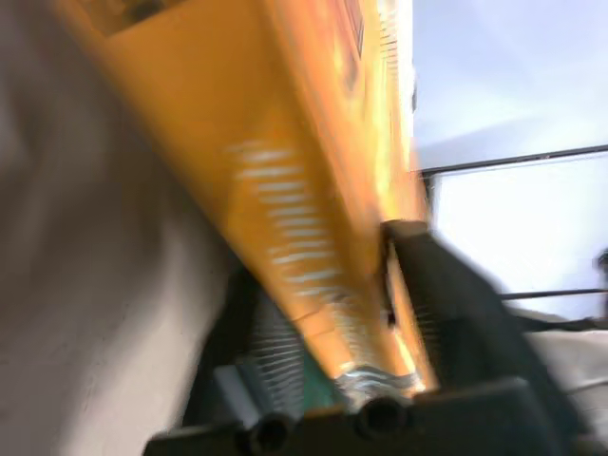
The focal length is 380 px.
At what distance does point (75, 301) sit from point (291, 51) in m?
0.068

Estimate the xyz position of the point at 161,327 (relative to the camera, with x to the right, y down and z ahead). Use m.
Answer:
(-0.039, 0.027, 0.100)

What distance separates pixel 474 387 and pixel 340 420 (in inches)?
0.93

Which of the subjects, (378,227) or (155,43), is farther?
(378,227)

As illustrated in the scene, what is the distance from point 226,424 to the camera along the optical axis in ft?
0.222

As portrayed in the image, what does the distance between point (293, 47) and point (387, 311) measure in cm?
6.9

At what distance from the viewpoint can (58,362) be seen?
0.247 feet

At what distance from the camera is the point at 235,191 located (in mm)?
66

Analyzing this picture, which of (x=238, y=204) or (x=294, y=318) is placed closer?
(x=238, y=204)

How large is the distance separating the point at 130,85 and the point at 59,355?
56mm

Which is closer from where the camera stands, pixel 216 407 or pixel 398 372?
pixel 216 407

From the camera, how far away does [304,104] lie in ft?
0.220

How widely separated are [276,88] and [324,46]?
0.019 meters

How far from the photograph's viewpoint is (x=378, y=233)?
0.094m

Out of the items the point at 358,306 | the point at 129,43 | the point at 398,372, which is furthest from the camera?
the point at 398,372

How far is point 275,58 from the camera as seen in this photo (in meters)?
0.064

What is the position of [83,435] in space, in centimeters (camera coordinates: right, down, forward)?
(-4.9, 4.6, 8.1)

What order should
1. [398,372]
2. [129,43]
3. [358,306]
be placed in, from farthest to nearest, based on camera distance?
[398,372], [358,306], [129,43]

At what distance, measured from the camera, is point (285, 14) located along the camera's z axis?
0.206ft

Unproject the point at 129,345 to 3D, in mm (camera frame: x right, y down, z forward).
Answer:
(-44, 29, 92)

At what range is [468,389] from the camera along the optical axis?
6.3cm

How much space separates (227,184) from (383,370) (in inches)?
3.49

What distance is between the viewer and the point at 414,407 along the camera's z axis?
0.061 metres
